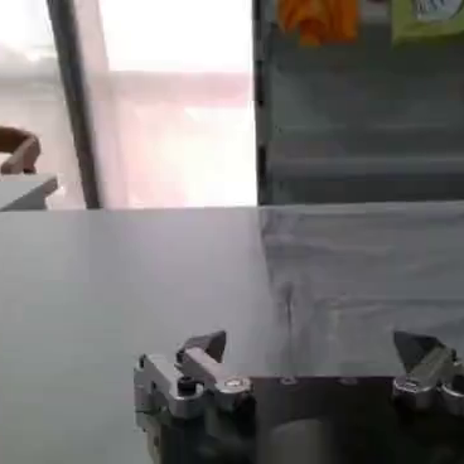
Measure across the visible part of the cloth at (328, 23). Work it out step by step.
Actual size: about 18.0 cm
Endpoints: (279, 23), (357, 23)
Apparent size = 357 - 279 = 78 px
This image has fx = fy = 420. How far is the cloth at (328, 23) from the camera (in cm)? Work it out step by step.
Distance = focal length * actual size / apparent size = 420 * 18.0 / 78 = 96.9 cm
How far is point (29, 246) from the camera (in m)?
0.45
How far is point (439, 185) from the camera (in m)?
1.48
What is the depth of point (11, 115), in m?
1.60
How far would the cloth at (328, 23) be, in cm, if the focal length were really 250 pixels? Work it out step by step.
Distance = focal length * actual size / apparent size = 250 * 18.0 / 78 = 57.7 cm
